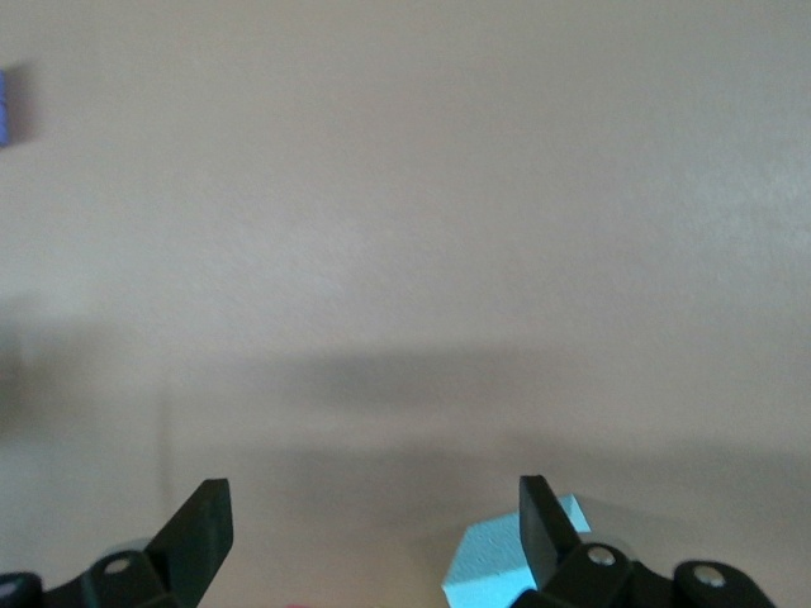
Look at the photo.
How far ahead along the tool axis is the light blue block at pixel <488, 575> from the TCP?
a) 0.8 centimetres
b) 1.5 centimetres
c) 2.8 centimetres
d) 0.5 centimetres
c
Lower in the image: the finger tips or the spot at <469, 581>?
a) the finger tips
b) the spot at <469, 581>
b
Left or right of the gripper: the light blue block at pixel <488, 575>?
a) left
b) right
b
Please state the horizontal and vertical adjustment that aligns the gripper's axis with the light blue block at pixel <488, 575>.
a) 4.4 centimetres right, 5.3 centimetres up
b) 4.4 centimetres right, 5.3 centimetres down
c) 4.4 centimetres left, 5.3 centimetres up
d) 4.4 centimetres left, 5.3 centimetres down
b
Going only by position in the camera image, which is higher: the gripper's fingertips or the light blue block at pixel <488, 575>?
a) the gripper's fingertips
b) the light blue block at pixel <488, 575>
a
